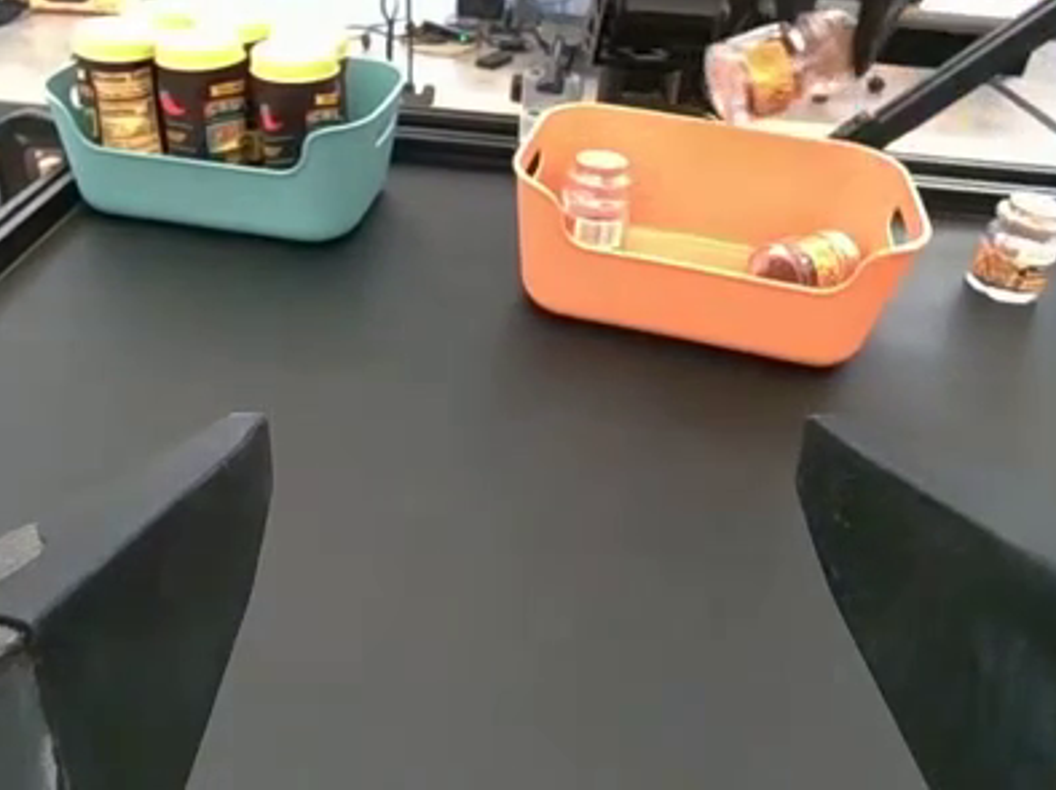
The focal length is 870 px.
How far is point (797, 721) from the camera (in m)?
0.281
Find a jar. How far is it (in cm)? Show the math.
Pixel: (1022, 242)
Endpoints: (996, 297), (1044, 195)
Size in the image = sqrt((1044 - 996)**2 + (297 - 195)**2) = 113 px
Actual size ~ 6.6 cm
Distance from the camera = focal length * actual size / size in the image = 870 * 6.6 / 113 = 50.8 cm
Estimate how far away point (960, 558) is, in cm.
7.4
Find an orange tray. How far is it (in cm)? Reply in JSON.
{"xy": [735, 186], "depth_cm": 53.9}
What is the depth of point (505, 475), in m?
0.373
